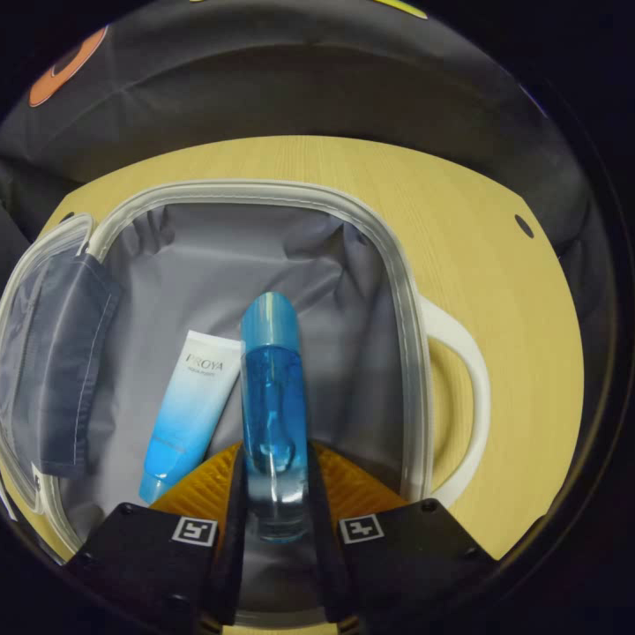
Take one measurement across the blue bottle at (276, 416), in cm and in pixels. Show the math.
True span ~ 3.2 cm
Edge pixels: (244, 418), (305, 416)
Span in the image = sqrt((305 - 244)**2 + (418 - 416)**2) = 61 px
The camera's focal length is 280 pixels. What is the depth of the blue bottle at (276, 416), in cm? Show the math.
Depth = focal length * true span / span in the image = 280 * 3.2 / 61 = 14.7 cm
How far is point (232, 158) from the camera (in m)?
0.336
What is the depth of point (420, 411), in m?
0.103
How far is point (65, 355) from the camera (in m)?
0.142
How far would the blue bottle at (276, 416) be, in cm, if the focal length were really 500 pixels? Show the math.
Depth = focal length * true span / span in the image = 500 * 3.2 / 61 = 26.2 cm
